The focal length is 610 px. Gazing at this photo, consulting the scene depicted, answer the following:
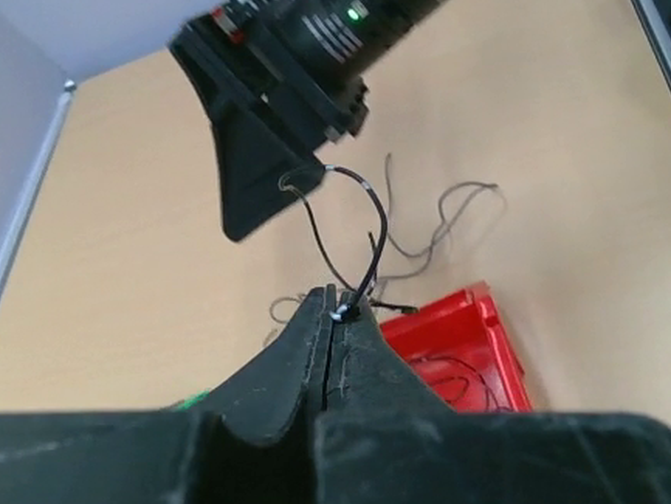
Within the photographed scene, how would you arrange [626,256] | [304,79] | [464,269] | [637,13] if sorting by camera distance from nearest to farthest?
[304,79] < [626,256] < [464,269] < [637,13]

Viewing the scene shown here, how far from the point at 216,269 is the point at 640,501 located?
21.67 inches

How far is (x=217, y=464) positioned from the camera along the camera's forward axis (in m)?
0.04

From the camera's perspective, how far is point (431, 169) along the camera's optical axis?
1.699 feet

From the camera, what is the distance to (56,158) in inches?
31.19

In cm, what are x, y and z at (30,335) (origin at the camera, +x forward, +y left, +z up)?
(63.1, 31.0, -8.5)

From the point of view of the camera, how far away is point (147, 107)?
761mm

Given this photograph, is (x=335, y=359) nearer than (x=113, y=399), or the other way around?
(x=335, y=359)

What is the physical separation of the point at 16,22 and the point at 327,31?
699 mm

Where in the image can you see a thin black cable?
(371,231)

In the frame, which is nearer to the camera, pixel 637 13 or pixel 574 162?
pixel 574 162

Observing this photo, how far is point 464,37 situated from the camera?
58.4 centimetres

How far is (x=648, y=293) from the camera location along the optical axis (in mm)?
387

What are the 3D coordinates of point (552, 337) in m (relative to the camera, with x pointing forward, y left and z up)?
(0.400, -0.145, -0.057)

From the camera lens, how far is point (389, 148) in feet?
1.81

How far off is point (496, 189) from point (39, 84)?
26.67 inches

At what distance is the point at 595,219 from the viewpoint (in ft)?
1.41

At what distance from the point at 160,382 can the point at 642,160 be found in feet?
1.40
